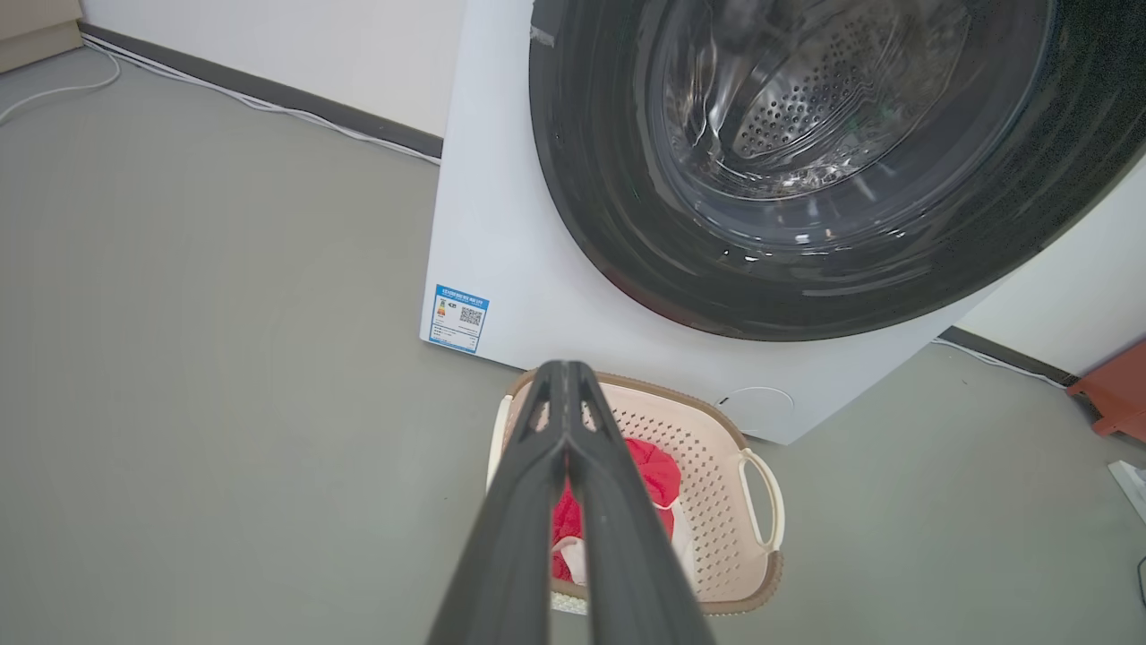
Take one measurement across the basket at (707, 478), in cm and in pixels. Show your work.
True size ≈ 24.1 cm
Endpoints: (668, 390), (764, 602)
Size in pixels = √((764 - 668)² + (602 - 390)²) = 233 px
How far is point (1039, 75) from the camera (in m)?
0.337
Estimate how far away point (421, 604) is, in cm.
44.6
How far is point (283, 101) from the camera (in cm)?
100.7
